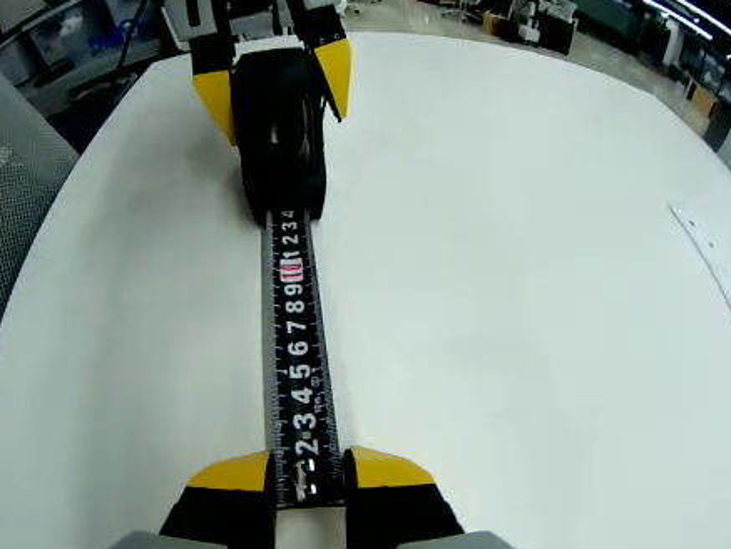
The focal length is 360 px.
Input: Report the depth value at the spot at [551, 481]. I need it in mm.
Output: 120mm
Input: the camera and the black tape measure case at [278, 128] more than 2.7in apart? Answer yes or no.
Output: yes
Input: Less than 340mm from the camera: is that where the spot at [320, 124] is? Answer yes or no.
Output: yes
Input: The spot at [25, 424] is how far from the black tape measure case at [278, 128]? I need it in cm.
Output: 20.3cm
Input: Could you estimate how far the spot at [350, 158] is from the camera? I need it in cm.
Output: 24.1cm
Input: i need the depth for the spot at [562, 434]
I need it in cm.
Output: 13.3cm
